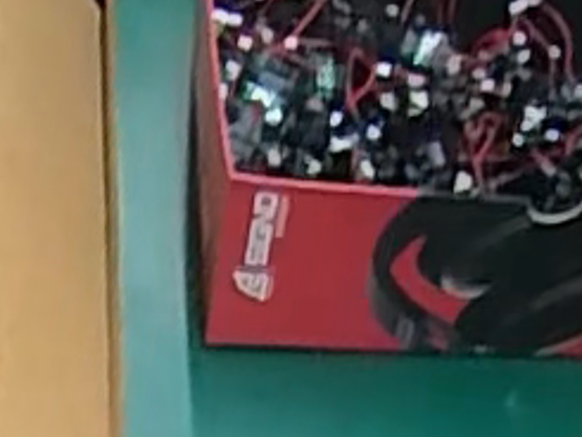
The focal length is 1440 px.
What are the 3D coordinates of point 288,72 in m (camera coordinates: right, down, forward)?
(-0.001, -0.060, 0.596)

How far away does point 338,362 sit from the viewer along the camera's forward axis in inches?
22.80

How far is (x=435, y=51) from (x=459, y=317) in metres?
0.131

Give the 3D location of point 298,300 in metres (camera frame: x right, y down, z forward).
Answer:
(0.003, 0.032, 0.554)

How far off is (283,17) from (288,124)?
0.255 ft

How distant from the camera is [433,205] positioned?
20.23 inches

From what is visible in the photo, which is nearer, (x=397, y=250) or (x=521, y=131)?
(x=397, y=250)

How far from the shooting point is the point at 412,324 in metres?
0.563

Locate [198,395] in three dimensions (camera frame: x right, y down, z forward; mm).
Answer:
(-37, 71, 575)

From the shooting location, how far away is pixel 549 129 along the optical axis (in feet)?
2.042

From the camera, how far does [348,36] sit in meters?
0.595

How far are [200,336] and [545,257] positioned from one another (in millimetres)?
137

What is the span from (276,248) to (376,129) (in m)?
0.090

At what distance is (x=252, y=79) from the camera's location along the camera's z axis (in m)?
0.576

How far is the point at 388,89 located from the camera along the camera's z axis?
59.4cm

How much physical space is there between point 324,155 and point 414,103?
48 mm

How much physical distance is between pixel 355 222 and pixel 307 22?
13.0cm

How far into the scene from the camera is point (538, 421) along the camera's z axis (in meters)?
0.570

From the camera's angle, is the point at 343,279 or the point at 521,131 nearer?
the point at 343,279

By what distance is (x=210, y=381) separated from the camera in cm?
57.8
